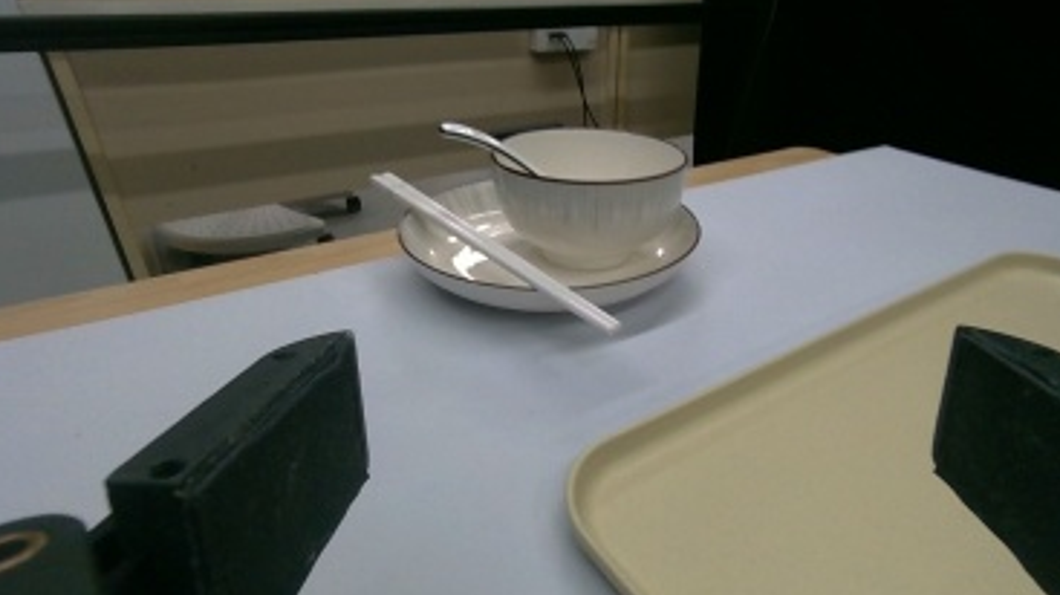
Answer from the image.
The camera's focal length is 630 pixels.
I'd like to know the width of the white bowl at (590,209). (Unit: meters) No need to be exact. 0.10 m
camera to the tray at (775,530) distance pls
(Unit: meters) No need to be exact. 0.21 m
Let me know the depth of the spoon at (454,131). (Unit: meters) No need to be exact. 0.35 m
Between the white saucer at (628,284) and the tray at (775,530), how far is it (meters)? No need to be exact. 0.14 m
